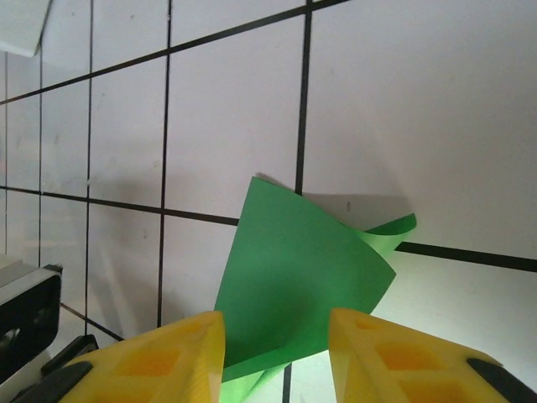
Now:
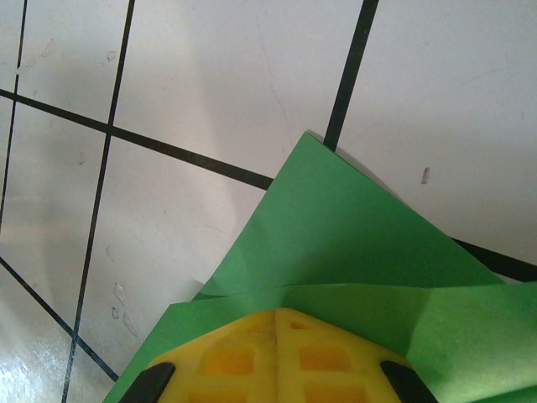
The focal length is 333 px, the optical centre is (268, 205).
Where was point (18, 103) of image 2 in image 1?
[90, 204]
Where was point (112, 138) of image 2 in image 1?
[165, 216]
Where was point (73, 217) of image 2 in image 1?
[144, 276]
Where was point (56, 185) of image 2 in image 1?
[128, 256]
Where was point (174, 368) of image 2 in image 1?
on the gripper
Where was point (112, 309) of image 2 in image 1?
hidden
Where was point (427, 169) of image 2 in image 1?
[349, 202]
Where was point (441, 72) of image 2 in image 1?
[344, 150]
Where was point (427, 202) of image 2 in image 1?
[353, 220]
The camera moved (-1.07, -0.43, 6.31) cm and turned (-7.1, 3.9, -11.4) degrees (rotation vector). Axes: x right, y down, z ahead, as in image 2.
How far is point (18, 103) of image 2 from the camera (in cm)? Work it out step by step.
Match in image 1: (90, 204)
Lens distortion: small
Without the rotation = (90, 204) rotated by (7.1, -3.9, 11.4) degrees = (65, 122)
Shift in x = 65 - 18 = 47 px
Pixels from centre = 65 - 268 = -203 px
Depth = (focal length * move right - pixels from centre * move ahead) / shift = (333 * (-1.07) - (-203) * 6.31) / 47 = (-356.31 - (-1280.93)) / 47 = 924.62 / 47 = 19.7 cm
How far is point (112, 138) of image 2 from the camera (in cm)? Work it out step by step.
Match in image 1: (165, 216)
Lens distortion: small
Without the rotation = (165, 216) rotated by (7.1, -3.9, 11.4) degrees = (143, 151)
Shift in x = 143 - 112 = 31 px
Pixels from centre = 143 - 268 = -125 px
Depth = (focal length * move right - pixels from centre * move ahead) / shift = (333 * (-1.07) - (-125) * 6.31) / 31 = (-356.31 - (-788.75)) / 31 = 432.44 / 31 = 13.9 cm
